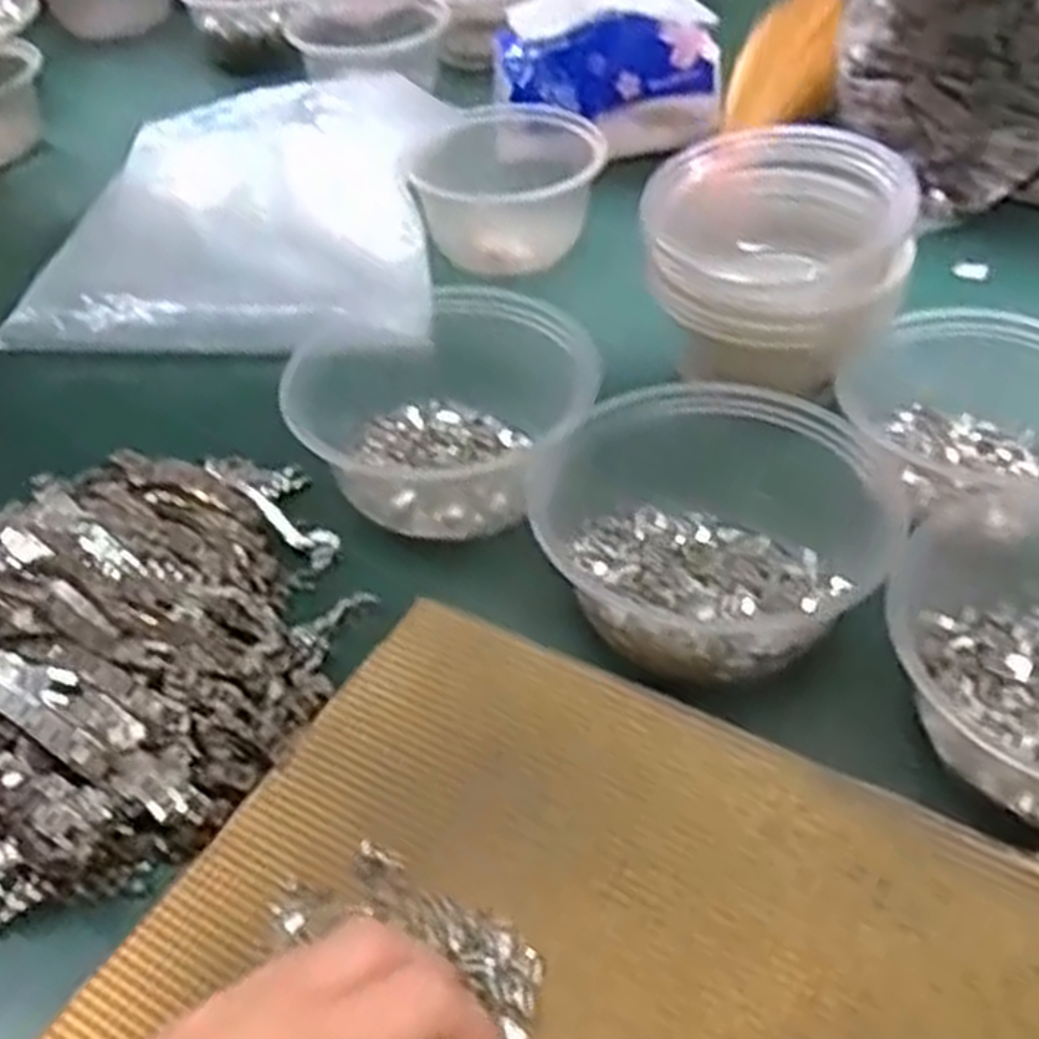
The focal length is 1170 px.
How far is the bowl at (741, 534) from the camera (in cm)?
45.4
